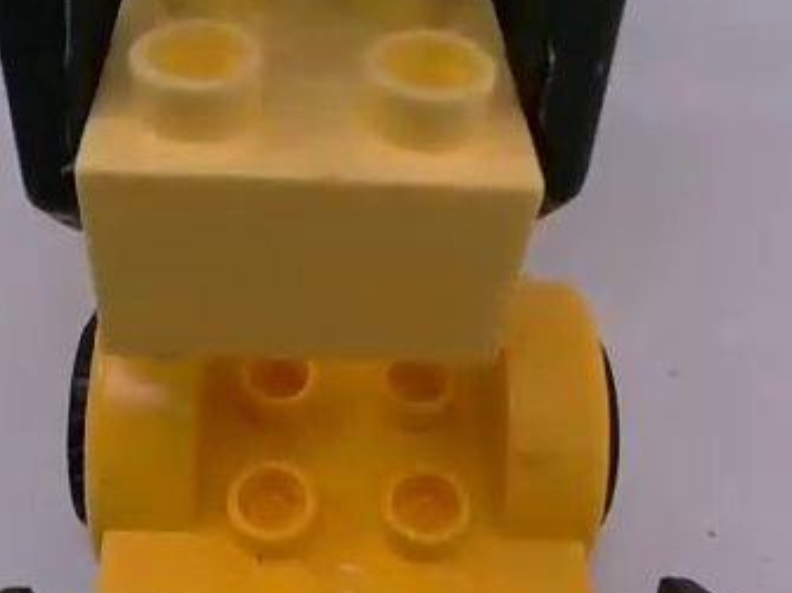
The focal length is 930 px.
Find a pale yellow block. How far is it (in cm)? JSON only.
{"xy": [306, 263], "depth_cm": 7.5}
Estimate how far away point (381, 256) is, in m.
0.075
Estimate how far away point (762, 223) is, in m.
0.167
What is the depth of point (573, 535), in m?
0.101
